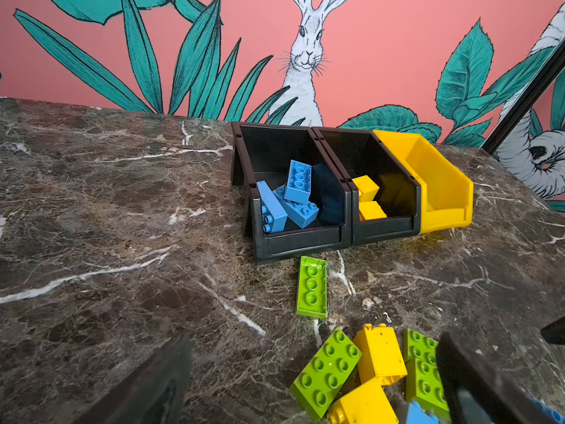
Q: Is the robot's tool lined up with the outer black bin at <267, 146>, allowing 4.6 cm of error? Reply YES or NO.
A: NO
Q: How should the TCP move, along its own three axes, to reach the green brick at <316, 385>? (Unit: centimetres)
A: 0.7 cm to the right, 13.2 cm down, 6.1 cm forward
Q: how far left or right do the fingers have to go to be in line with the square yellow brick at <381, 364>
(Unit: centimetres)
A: 6.4 cm to the right
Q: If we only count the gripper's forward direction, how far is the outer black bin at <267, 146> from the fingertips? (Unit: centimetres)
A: 31.2 cm
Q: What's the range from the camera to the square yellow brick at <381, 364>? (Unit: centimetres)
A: 22.1 cm
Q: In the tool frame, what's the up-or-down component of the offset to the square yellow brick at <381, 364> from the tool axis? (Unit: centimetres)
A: 13.1 cm down
